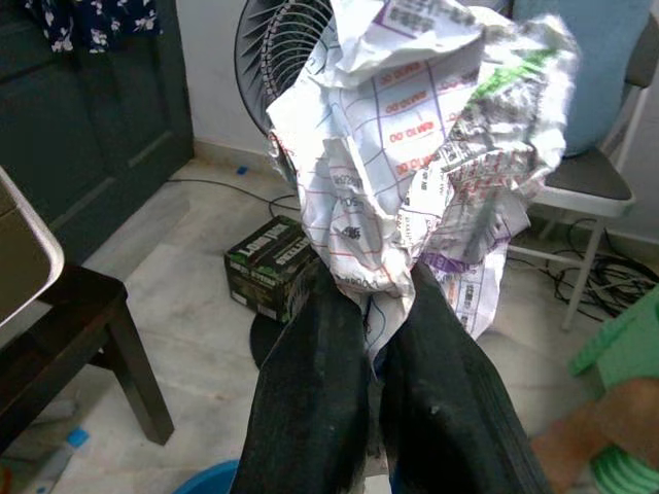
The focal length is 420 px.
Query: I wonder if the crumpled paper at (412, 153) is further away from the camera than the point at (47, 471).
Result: no
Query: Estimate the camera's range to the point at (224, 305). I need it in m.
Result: 1.058
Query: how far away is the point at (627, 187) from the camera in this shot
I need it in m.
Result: 0.911
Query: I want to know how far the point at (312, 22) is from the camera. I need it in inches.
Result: 19.1
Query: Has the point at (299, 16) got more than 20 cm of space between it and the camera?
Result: yes
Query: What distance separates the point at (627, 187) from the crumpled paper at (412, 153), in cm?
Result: 107.3
